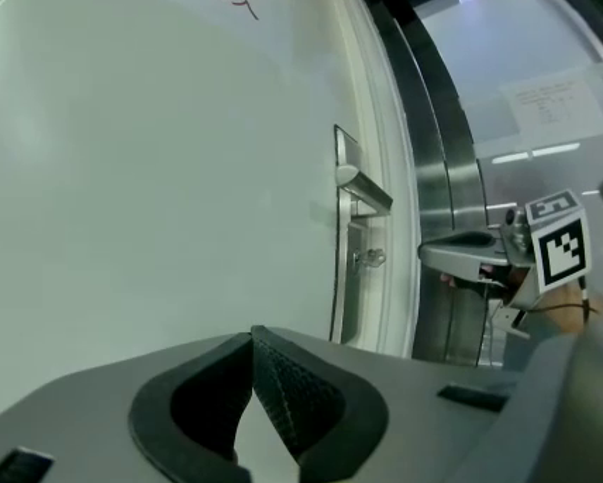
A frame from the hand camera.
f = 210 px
What's the camera's distance to the spot at pixel <93, 200>? 0.091 metres.
If you measured from the camera, how much farther would the spot at pixel <336, 197> be than the spot at pixel <162, 117>? 0.176 metres.
distance from camera to the spot at pixel <420, 296>? 0.556 metres.
is the spot at pixel <402, 296> further away than 0.89 metres from cam
Reply YES or NO. NO.
Report the point-to-point distance between the spot at pixel <200, 33> and the spot at pixel <378, 141>. 0.327 metres.
how far is the spot at pixel <162, 117> from the spot at pixel <420, 296> in real life 0.652 metres.
Where along the depth axis is the spot at pixel <378, 141>, counting from the camera? 0.367 metres.
please estimate depth for the spot at pixel <200, 33> 0.143 metres.
